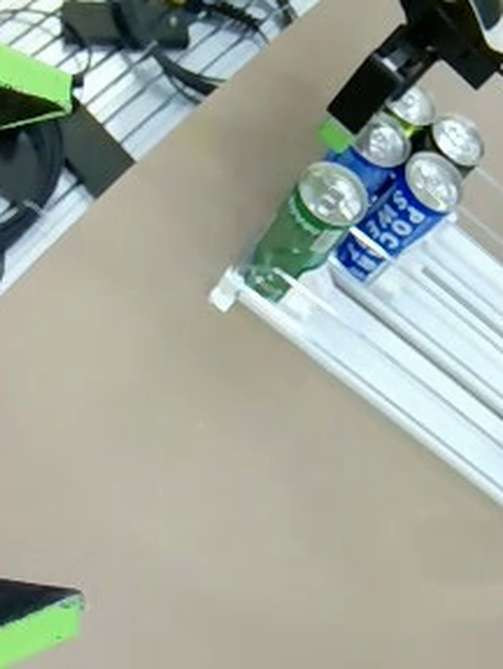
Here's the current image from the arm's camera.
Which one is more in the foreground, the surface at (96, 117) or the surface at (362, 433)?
the surface at (362, 433)
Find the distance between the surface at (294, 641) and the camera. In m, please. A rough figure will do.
about 0.60 m
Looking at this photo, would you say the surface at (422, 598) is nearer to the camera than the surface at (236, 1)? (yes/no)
yes
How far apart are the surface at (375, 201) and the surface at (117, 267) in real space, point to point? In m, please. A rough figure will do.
about 0.21 m
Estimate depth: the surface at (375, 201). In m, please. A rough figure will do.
about 0.66 m
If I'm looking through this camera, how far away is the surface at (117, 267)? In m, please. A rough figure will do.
about 0.68 m
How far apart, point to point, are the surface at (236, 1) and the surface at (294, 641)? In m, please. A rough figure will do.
about 0.79 m
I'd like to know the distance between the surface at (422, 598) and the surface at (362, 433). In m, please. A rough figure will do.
about 0.14 m
